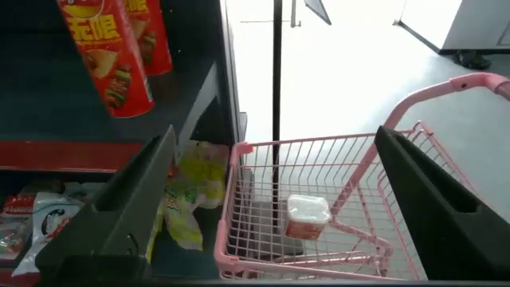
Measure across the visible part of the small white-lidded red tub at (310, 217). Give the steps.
Physical span: about 8.7 cm
Edges: (287, 216), (330, 218)
Span in the image = sqrt((330 - 287)^2 + (218 - 216)^2) = 43 px
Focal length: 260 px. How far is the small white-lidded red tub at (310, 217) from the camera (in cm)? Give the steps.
Distance = focal length * physical span / span in the image = 260 * 8.7 / 43 = 52.6 cm
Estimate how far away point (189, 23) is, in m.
0.521
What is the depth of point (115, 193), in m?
0.088
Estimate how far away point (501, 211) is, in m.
1.381
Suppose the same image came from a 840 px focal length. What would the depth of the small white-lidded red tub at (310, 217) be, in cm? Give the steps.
Distance = focal length * physical span / span in the image = 840 * 8.7 / 43 = 170.0 cm
